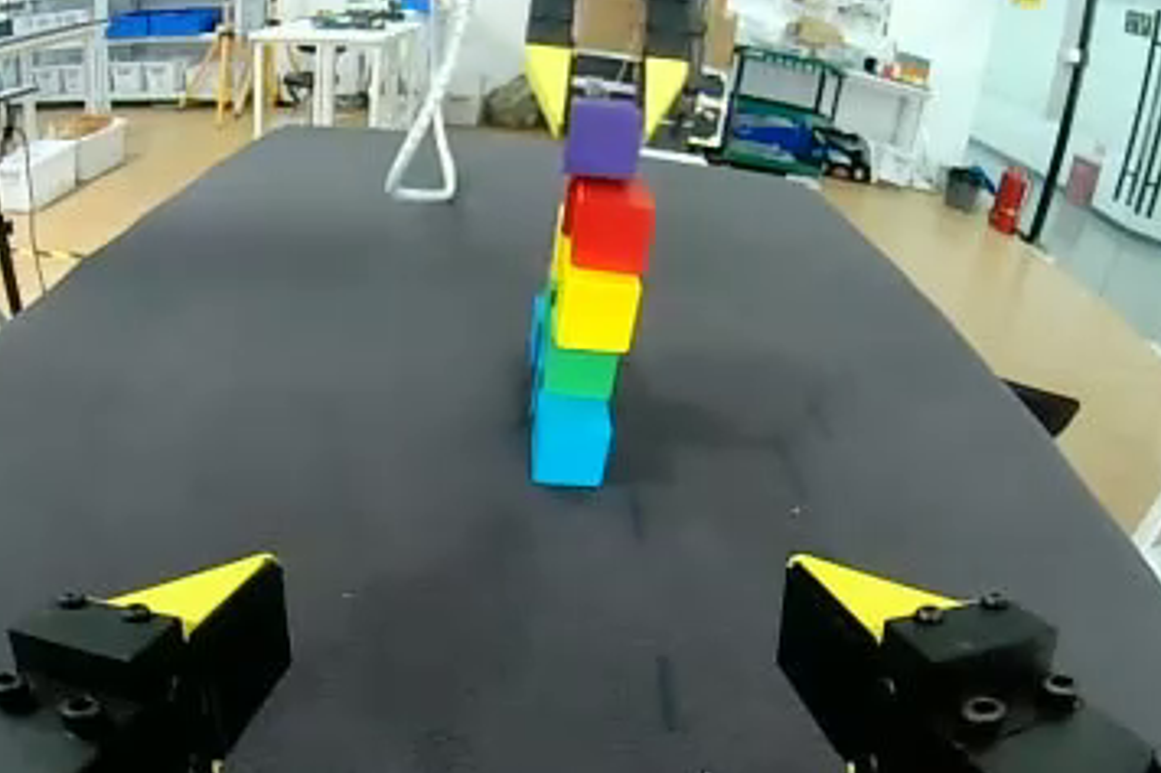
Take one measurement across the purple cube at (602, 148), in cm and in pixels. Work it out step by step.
Real size ≈ 3.2 cm
Edge pixels: (600, 177), (607, 99)
Size in the image = √((607 - 600)² + (177 - 99)²) = 78 px
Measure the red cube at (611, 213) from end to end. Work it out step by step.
Real size ≈ 3.6 cm
Edge pixels: (611, 181), (611, 269)
Size in the image = 269 - 181 = 88 px
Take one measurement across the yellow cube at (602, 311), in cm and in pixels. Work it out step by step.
Real size ≈ 3.3 cm
Edge pixels: (555, 302), (635, 318)
Size in the image = √((635 - 555)² + (318 - 302)²) = 82 px
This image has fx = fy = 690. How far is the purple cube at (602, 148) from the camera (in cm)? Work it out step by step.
Distance from the camera = focal length · real size / size in the image = 690 · 3.2 / 78 = 28.3 cm
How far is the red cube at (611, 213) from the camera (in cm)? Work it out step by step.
Distance from the camera = focal length · real size / size in the image = 690 · 3.6 / 88 = 28.2 cm
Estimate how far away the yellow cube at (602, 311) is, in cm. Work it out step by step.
Distance from the camera = focal length · real size / size in the image = 690 · 3.3 / 82 = 27.8 cm
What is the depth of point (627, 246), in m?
0.271
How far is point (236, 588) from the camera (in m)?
0.084
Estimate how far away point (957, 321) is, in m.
2.476
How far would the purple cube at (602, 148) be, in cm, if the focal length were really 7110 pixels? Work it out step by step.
Distance from the camera = focal length · real size / size in the image = 7110 · 3.2 / 78 = 291.7 cm
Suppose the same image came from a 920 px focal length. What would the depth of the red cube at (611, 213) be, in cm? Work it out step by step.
Distance from the camera = focal length · real size / size in the image = 920 · 3.6 / 88 = 37.6 cm
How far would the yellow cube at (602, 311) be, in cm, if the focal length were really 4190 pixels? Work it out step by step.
Distance from the camera = focal length · real size / size in the image = 4190 · 3.3 / 82 = 168.6 cm
